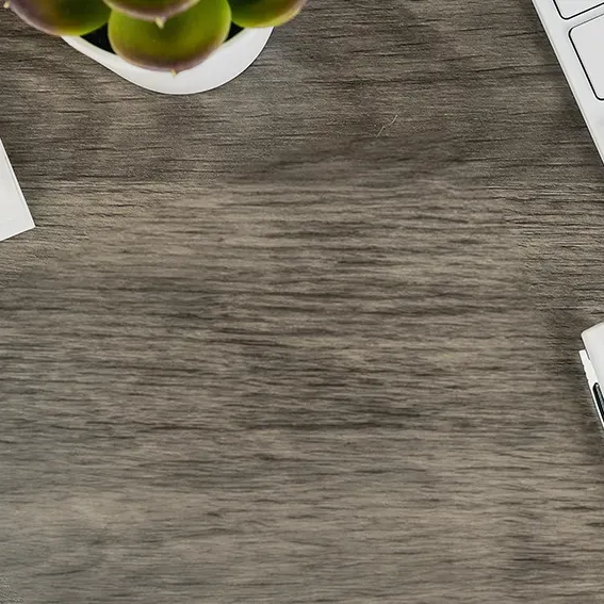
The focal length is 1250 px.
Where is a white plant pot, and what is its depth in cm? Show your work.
Position in the image: (193, 76)
Opposite edges: (67, 43), (259, 55)
Apparent span = √((259 − 67)² + (55 − 43)²) = 192 px
Physical span ≈ 4.4 cm
Depth = focal length × physical span ÷ apparent span = 1250 × 4.4 ÷ 192 = 28.6 cm
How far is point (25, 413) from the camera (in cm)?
30.1
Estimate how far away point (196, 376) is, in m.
0.301
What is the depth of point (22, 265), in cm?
30.1
